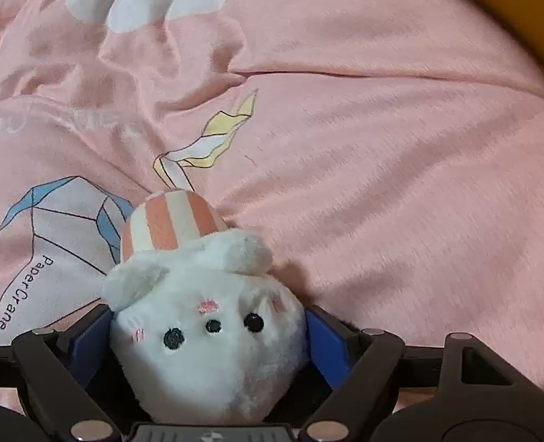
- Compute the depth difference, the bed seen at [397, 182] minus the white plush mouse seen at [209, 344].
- 43 mm
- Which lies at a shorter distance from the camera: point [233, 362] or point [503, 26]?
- Point [233, 362]
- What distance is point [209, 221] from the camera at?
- 163 mm
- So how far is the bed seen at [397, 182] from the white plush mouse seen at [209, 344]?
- 98 mm
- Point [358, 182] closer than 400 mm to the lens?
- Yes
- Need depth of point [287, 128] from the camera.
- 195 mm
